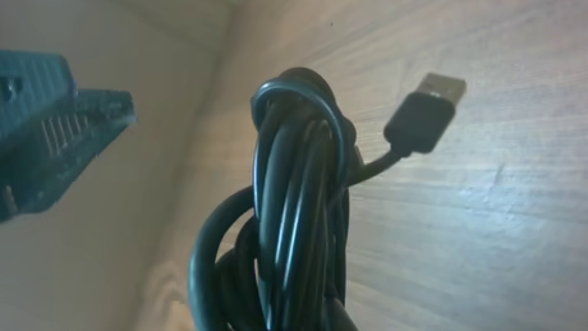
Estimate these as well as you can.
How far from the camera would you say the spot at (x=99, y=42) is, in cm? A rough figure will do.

~78cm

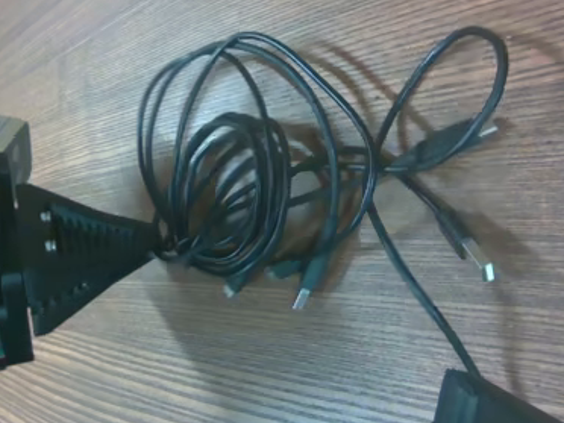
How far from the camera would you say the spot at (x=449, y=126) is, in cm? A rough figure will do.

~21cm

